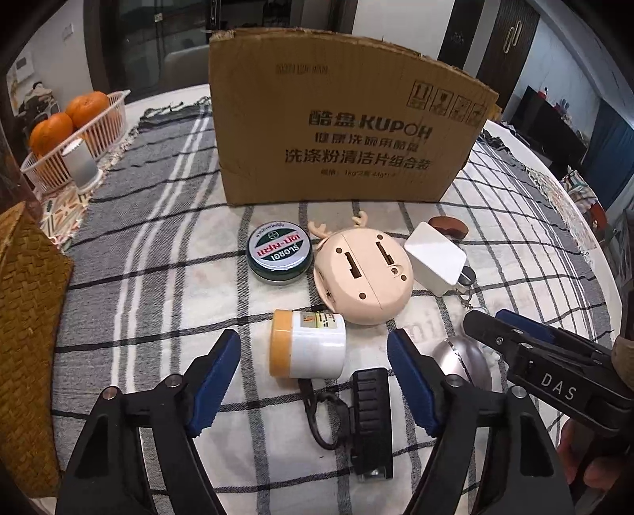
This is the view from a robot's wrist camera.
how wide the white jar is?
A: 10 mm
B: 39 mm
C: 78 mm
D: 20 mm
B

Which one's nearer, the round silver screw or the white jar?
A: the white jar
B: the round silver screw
B

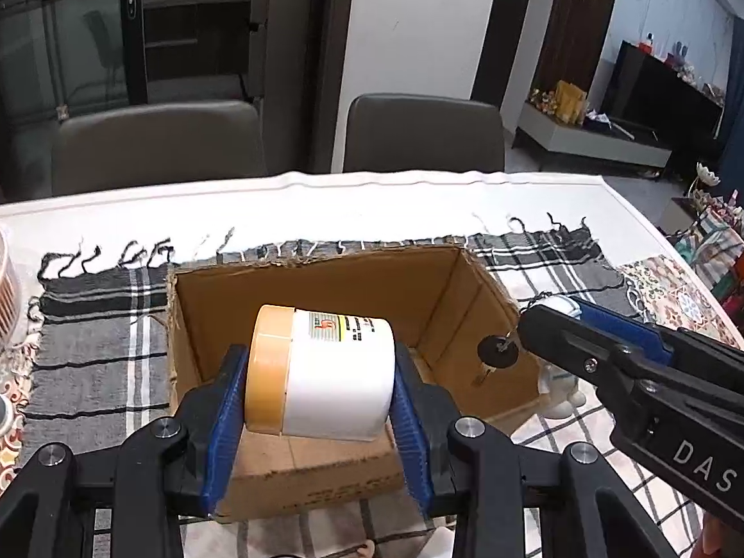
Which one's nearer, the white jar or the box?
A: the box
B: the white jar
B

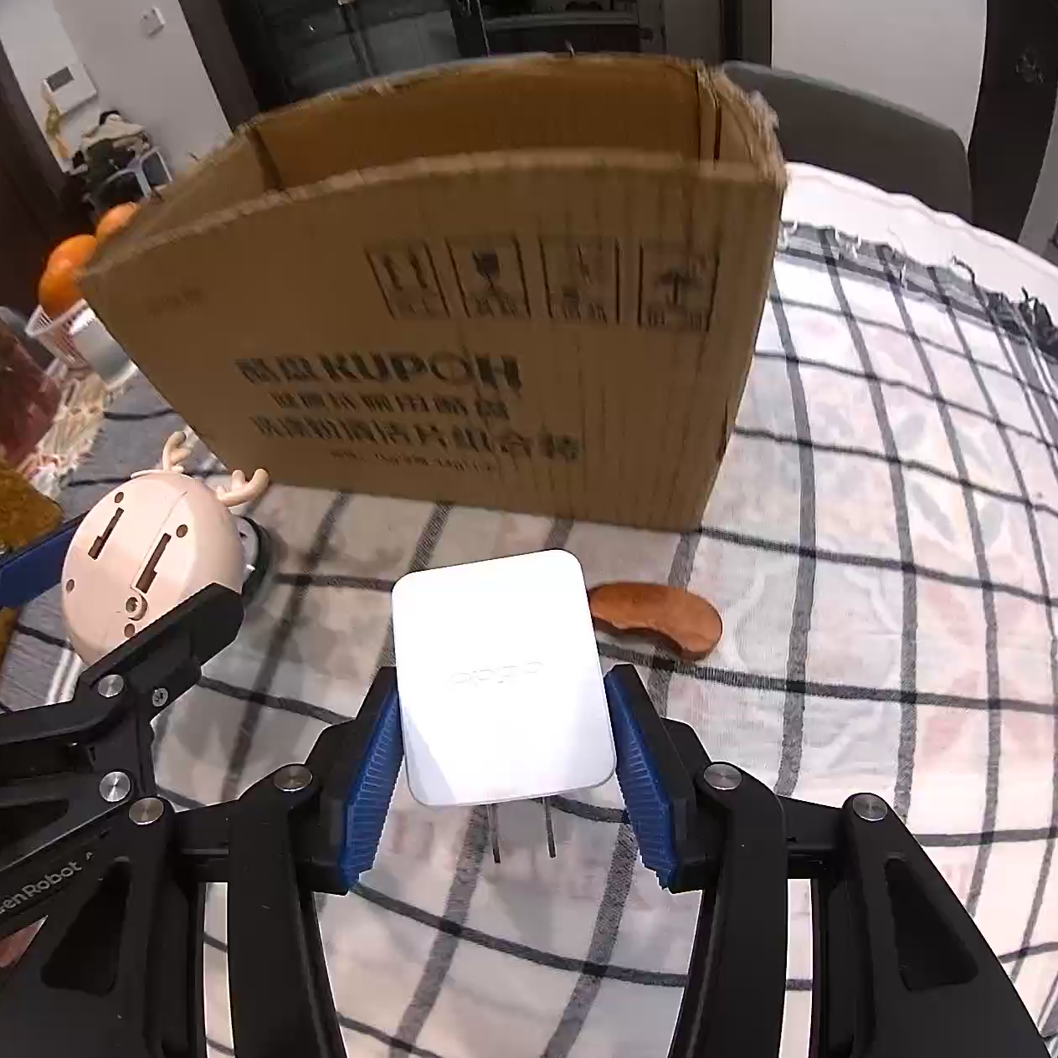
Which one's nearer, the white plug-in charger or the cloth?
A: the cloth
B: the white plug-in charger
B

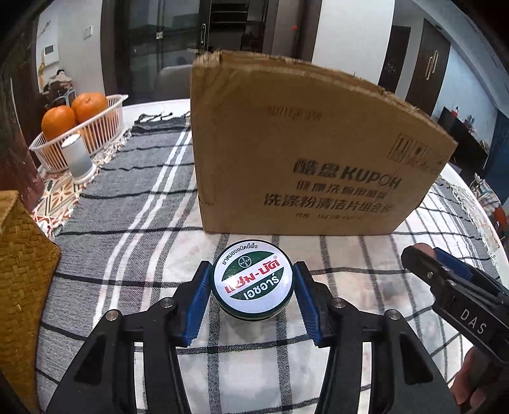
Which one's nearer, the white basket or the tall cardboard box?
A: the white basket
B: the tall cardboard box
B

